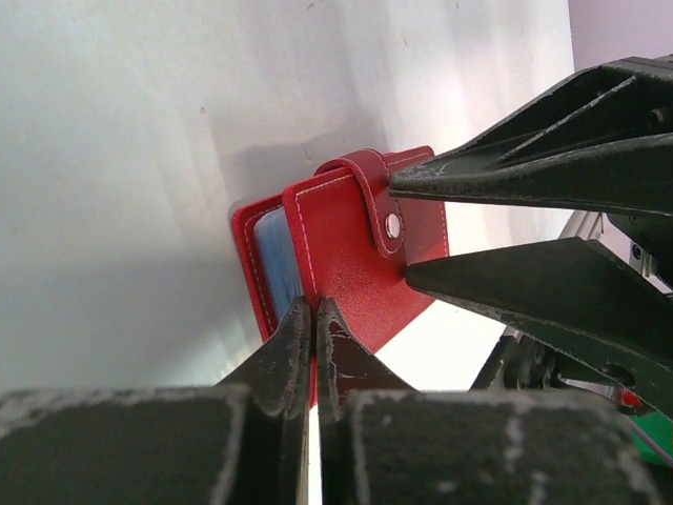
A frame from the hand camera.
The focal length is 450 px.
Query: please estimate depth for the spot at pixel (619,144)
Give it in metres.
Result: 0.110m
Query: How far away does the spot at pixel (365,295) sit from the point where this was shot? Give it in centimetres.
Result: 16.2cm
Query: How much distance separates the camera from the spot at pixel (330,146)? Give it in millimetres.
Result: 183mm
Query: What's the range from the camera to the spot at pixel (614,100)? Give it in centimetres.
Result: 13.6cm
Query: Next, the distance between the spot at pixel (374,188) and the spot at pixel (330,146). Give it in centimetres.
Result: 3.4cm
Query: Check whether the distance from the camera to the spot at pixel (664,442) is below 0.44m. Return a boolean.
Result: false
